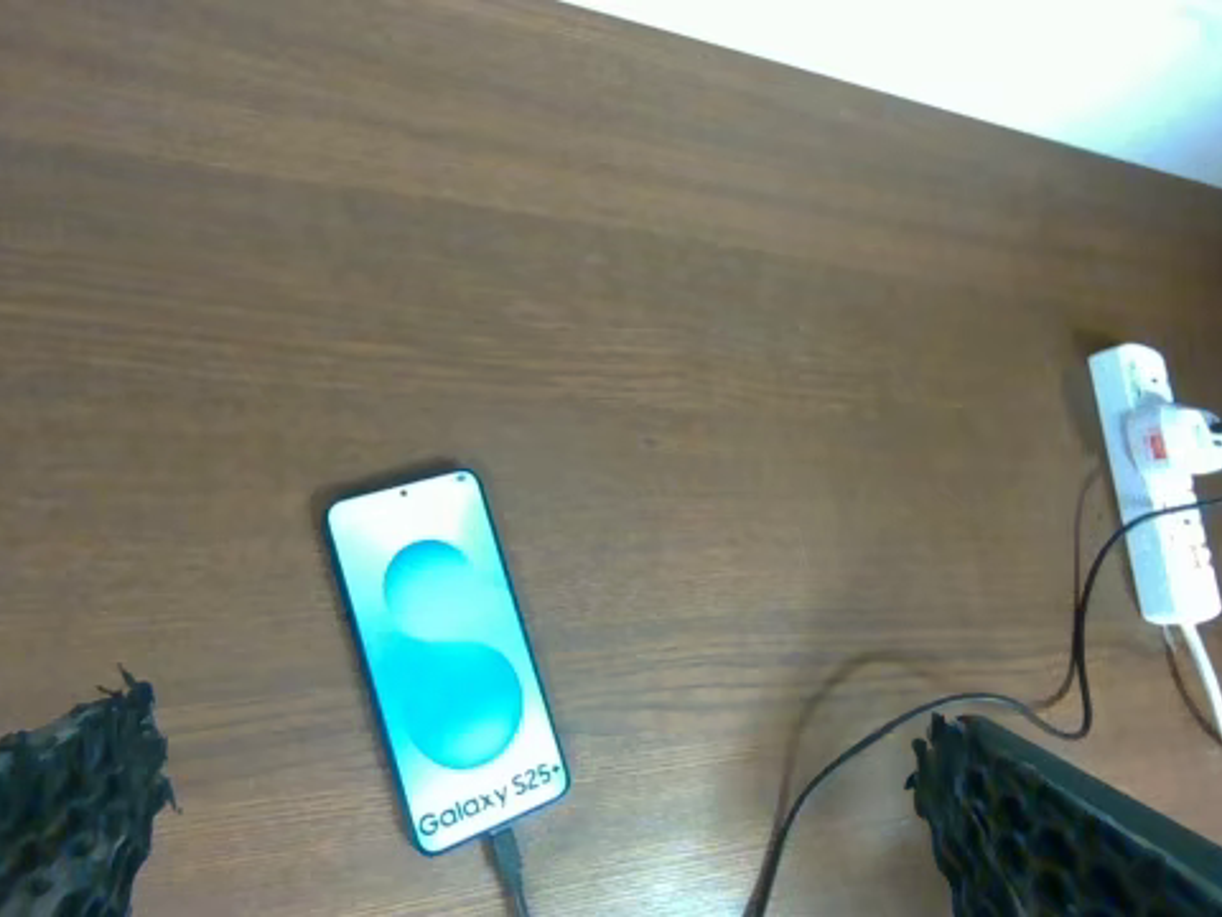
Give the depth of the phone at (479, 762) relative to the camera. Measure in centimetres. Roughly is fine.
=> 36
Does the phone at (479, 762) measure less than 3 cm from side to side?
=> No
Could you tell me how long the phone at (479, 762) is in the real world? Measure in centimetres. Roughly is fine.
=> 16
